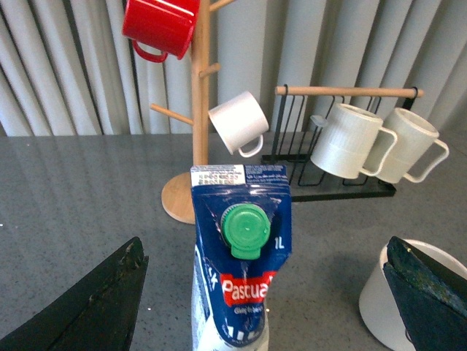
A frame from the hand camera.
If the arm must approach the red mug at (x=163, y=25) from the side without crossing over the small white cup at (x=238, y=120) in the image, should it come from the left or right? left
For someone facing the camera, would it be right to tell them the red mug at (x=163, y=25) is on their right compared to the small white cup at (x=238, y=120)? yes
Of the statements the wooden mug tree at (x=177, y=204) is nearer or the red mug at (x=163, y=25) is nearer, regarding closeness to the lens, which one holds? the red mug is nearer
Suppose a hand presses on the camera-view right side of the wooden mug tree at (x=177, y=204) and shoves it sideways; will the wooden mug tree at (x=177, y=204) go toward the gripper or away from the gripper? away from the gripper
